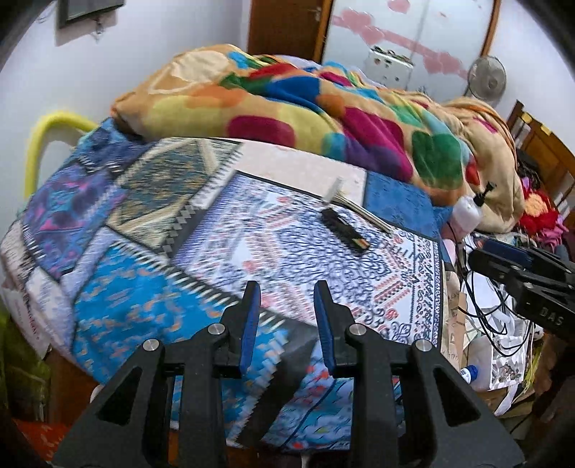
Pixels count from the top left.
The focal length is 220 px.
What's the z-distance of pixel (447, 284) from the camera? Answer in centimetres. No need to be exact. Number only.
27
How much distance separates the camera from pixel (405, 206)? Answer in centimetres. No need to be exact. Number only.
32
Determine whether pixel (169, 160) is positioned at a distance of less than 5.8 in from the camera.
no
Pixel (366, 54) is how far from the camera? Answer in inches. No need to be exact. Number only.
53
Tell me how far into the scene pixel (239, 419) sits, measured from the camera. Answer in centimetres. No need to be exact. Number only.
19
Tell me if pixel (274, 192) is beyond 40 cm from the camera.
no
